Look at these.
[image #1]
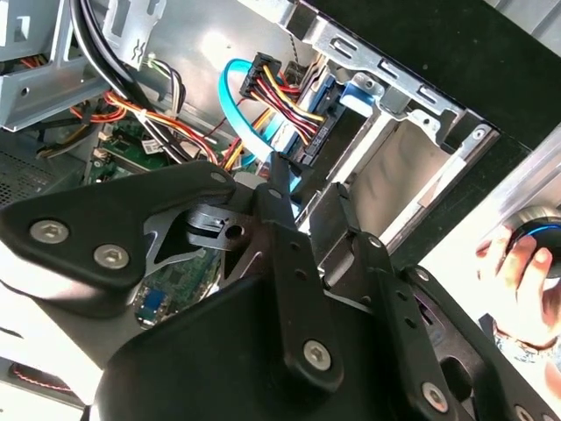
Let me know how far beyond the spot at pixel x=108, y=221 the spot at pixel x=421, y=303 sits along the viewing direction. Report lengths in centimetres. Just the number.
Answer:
3.7
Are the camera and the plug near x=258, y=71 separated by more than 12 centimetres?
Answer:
yep
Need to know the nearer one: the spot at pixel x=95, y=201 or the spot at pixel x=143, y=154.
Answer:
spot at pixel x=95, y=201
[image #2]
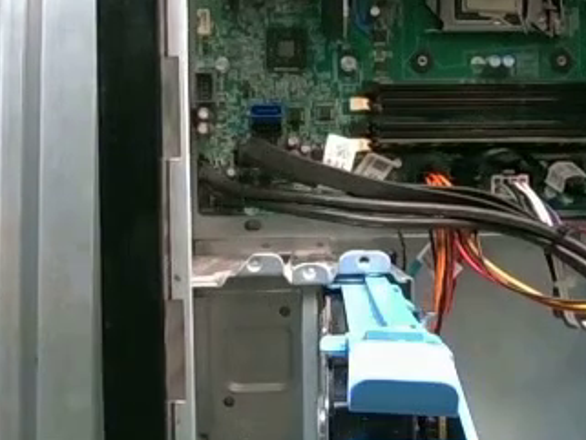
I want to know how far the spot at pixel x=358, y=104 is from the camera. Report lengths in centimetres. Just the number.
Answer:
35.7
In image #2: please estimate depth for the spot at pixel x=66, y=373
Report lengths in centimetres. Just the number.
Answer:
40.1
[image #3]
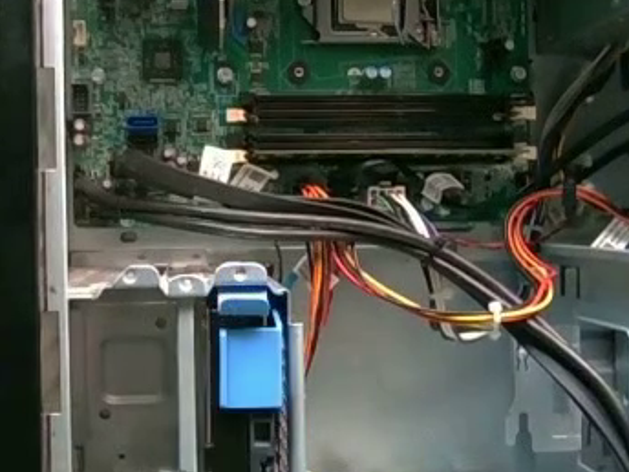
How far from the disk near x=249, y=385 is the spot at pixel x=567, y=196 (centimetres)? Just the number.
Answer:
20.2
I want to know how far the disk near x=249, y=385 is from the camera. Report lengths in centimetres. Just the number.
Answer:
23.8
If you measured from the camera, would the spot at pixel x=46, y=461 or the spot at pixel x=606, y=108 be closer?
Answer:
spot at pixel x=46, y=461
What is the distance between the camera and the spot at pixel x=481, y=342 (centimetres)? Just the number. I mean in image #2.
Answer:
39.5
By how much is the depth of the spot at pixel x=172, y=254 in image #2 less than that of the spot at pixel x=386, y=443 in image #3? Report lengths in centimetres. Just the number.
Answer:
18.3
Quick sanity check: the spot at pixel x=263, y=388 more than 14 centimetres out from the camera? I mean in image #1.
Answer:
nope
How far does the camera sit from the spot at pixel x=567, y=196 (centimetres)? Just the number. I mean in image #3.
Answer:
36.5
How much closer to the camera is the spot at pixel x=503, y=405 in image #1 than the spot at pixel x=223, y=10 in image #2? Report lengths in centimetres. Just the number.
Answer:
29.7
